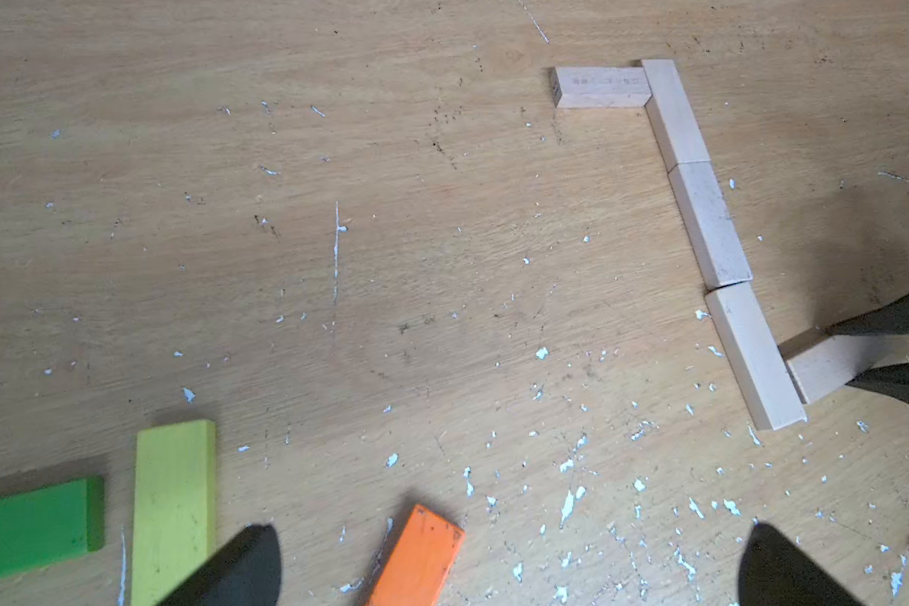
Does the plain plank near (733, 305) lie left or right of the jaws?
The answer is right.
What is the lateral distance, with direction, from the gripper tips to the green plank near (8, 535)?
Just about 20.6 centimetres left.
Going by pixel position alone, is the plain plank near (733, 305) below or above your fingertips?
In the 2D image, the plain plank near (733, 305) is above the fingertips.
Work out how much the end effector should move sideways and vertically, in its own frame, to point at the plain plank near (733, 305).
Move 15.9 centimetres right and 7.6 centimetres down.
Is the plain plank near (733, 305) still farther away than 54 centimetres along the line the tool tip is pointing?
No
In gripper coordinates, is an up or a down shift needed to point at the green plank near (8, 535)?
You'd move down.
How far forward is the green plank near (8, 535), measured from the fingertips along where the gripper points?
7.1 centimetres along the approach axis.
